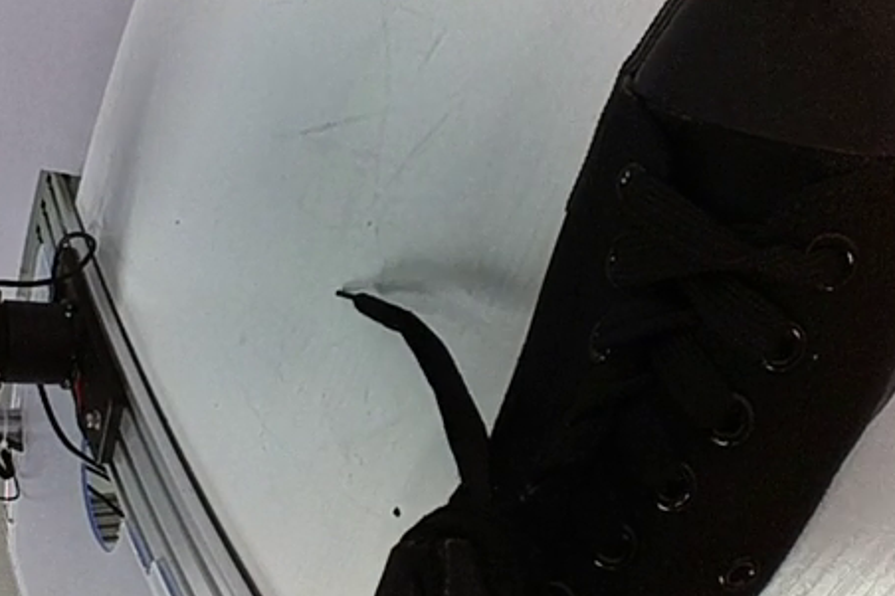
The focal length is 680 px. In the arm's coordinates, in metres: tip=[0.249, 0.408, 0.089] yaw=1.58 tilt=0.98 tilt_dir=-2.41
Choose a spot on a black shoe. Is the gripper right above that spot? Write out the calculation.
Black shoe: pixel (755, 258)
Going straight down, the gripper lands at: (582, 518)
Gap right in the image ≈ 0.034 m
Gap up in the image ≈ 0.046 m
Image right, in the arm's axes = (cos(yaw), sin(yaw)) = (cos(1.58), sin(1.58)) = (-0.009, 1.000)
Image up, in the arm's axes = (-sin(yaw), cos(yaw)) = (-1.000, -0.009)
Move = gap right * image right + gap up * image up = 0.034 * (-0.009, 1.000) + 0.046 * (-1.000, -0.009) = (-0.046, 0.034) m
Goal = tip + move = (0.249, 0.408) + (-0.046, 0.034) = (0.203, 0.442) m
Distance to move = sqrt((-0.046)^2 + 0.034^2) = 0.057 m
Lined up (within 0.02 m)? 0.057 >= 0.02, so no
